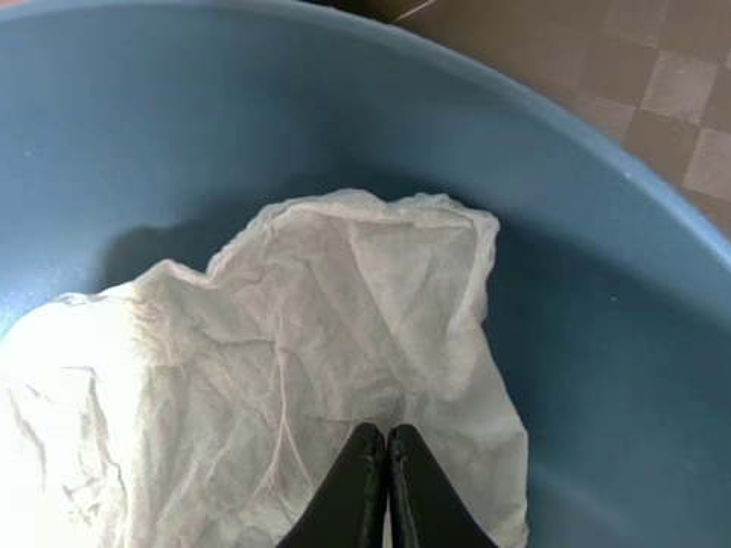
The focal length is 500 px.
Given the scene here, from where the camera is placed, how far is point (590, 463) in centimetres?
10.0

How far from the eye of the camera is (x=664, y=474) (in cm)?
9.5

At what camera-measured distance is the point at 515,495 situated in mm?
99

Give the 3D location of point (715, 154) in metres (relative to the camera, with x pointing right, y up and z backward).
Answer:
(0.069, 0.024, -0.095)

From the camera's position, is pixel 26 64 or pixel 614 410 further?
pixel 614 410

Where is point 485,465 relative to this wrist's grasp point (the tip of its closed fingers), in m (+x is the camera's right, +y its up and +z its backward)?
(0.022, -0.005, -0.004)

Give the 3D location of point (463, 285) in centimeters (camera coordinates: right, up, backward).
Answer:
(2.0, -0.2, -9.9)

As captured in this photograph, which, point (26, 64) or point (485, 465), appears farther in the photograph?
point (485, 465)

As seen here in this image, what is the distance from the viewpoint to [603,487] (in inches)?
3.92

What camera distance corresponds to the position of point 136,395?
112 millimetres

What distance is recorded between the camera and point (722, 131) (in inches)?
3.75

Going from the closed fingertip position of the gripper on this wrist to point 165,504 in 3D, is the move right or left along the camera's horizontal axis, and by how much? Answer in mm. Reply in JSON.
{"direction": "left", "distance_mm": 46}

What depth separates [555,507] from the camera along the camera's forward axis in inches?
4.00

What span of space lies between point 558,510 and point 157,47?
11.3 cm

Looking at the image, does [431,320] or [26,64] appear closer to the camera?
[26,64]

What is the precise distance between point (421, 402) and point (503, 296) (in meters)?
0.028

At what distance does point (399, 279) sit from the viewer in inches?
3.99

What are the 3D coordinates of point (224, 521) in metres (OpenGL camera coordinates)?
(-0.031, -0.054, -0.109)

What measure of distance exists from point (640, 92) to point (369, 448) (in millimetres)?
88

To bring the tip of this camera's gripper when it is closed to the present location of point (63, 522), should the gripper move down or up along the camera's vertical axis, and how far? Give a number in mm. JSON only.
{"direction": "down", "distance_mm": 23}

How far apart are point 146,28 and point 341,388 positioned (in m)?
0.074

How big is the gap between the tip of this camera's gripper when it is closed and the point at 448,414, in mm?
17

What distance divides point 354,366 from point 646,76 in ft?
0.279

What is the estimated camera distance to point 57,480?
0.375ft
